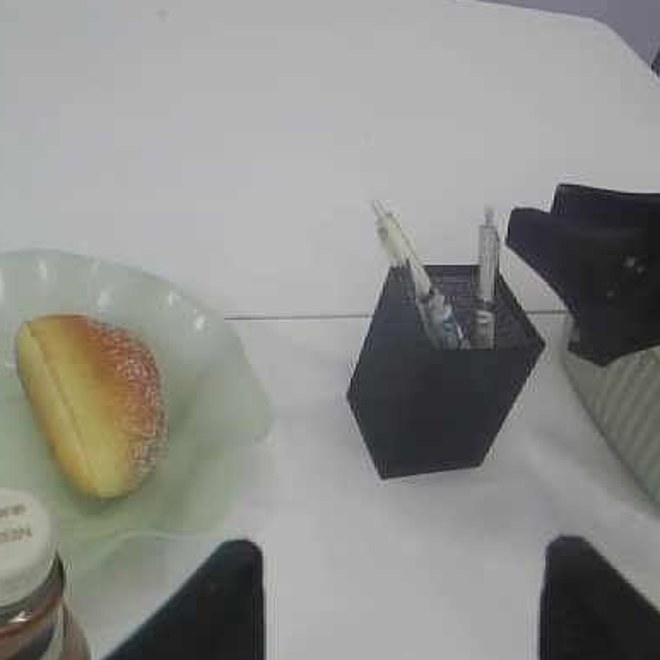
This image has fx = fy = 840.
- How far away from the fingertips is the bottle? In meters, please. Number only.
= 0.184
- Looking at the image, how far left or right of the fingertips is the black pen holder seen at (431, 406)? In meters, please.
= 0.019 to the right
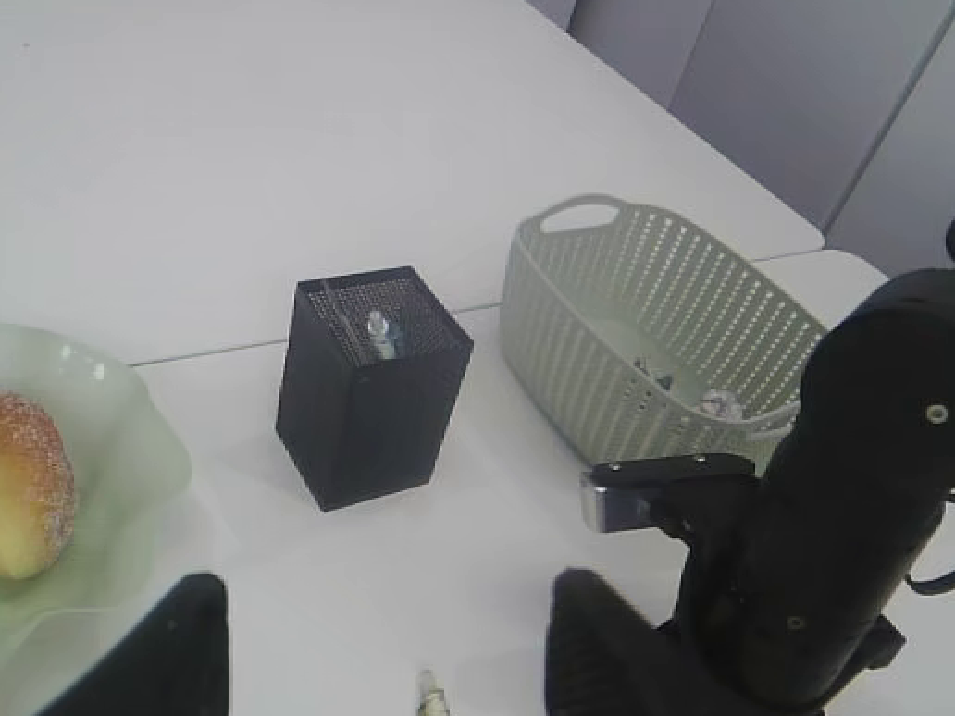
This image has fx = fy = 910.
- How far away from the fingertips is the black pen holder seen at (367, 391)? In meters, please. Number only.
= 0.330
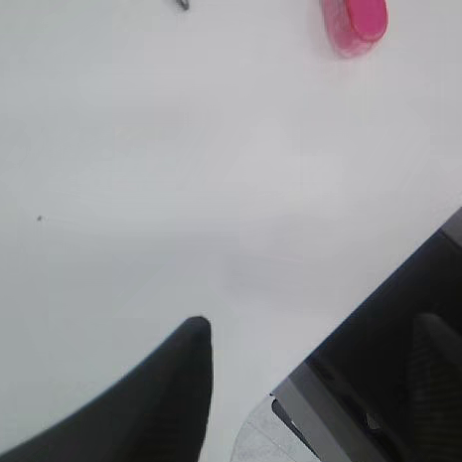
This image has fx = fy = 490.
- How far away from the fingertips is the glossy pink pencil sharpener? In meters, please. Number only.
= 0.151
